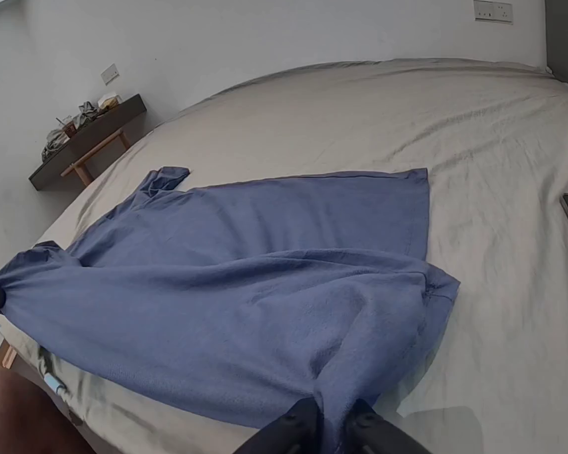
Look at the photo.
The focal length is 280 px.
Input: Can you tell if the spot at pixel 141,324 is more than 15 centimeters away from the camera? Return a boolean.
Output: True
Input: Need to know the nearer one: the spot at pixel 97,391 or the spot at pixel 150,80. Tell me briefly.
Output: The spot at pixel 97,391, it seems.
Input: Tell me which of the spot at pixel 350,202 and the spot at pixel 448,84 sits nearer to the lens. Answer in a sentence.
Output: The spot at pixel 350,202 sits closer.
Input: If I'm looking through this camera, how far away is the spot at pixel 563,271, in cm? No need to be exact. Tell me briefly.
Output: 17 centimeters or so.
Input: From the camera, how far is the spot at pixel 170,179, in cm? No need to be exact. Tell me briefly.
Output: Depth: 59 centimeters.
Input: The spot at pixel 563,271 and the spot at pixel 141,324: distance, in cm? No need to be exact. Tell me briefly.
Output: approx 41 centimeters
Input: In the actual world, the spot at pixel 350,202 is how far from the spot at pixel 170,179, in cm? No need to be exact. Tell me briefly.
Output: Roughly 42 centimeters.
